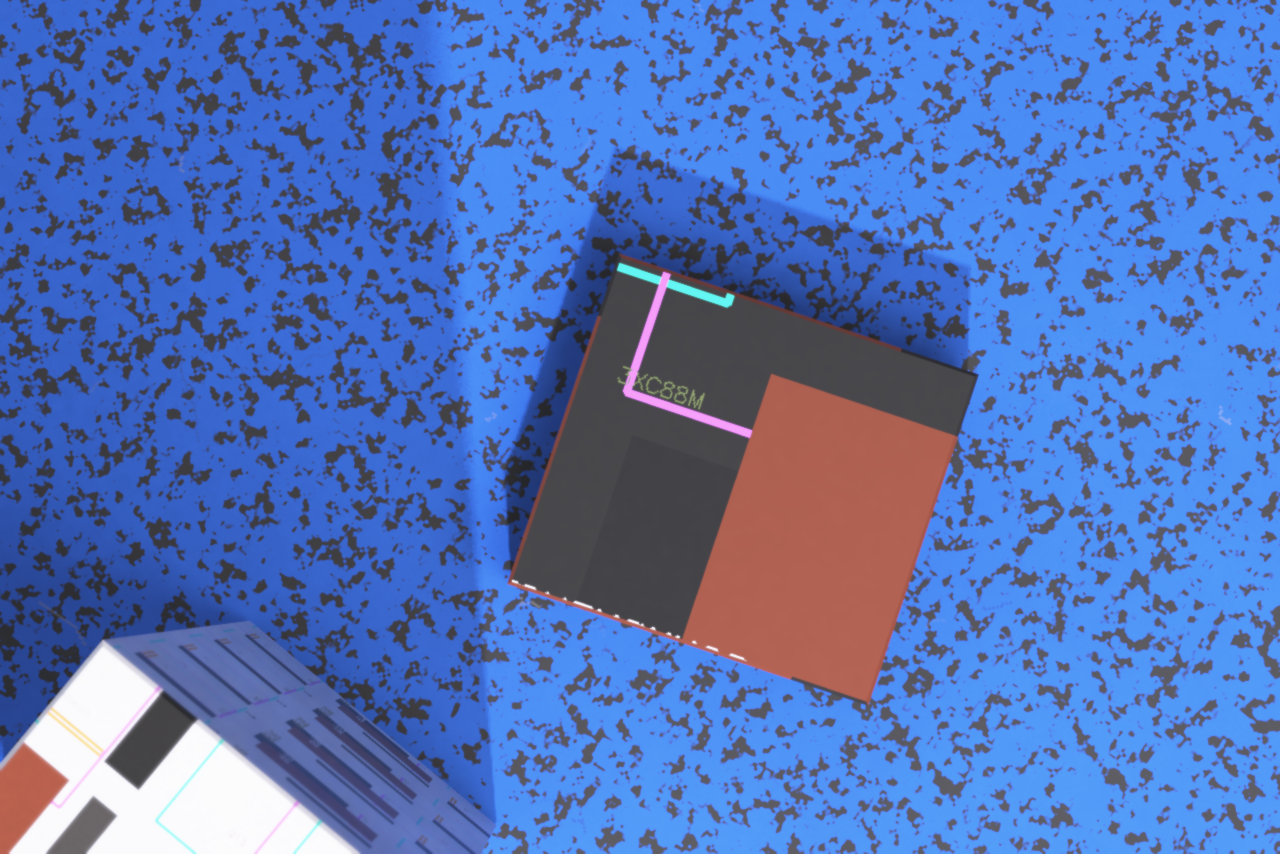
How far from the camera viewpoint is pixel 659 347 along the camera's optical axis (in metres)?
0.757

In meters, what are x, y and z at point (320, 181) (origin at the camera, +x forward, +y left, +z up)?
(0.786, 0.070, 0.054)

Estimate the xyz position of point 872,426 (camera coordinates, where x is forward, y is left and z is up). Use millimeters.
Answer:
(757, -49, 0)

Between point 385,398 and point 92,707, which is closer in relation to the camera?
point 92,707

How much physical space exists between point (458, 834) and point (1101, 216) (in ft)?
0.668

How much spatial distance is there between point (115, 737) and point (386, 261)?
0.239 meters

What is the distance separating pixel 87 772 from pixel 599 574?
208mm

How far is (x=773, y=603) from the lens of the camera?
29.73 inches

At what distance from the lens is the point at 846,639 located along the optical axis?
0.755m

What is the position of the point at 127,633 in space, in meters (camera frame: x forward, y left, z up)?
(0.782, 0.112, -0.045)

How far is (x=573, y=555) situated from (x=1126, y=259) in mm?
140

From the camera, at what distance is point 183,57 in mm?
788

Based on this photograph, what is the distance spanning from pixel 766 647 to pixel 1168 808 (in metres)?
0.099

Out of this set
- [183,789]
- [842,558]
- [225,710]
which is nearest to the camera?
[183,789]

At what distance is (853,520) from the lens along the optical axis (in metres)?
0.756

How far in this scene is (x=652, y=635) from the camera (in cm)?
78.3

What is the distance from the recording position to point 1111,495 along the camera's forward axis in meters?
0.784

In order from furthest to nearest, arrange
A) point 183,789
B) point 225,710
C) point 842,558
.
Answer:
point 842,558 → point 225,710 → point 183,789

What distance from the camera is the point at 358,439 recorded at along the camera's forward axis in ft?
2.573

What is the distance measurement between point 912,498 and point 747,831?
84 millimetres

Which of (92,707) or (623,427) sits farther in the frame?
(623,427)

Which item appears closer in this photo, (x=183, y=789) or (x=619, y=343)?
(x=183, y=789)

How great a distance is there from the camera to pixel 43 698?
782mm
